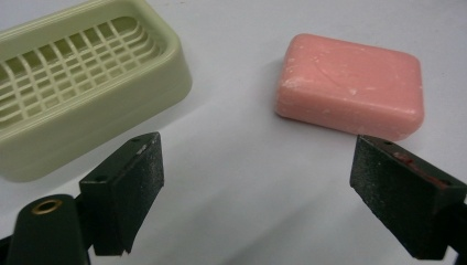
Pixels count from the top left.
**Question:** For a two-finger grasp, how wide is the soap bar? Answer in mm. Number only.
**Answer:** 74

**Question:** how far away is the soap bar from the camera in this shot
Answer in mm. Number only.
**Answer:** 127

**Question:** What is the direct line distance between the soap bar at [350, 85] and the soap dish at [83, 83]? Answer in mm. Number only.
**Answer:** 155

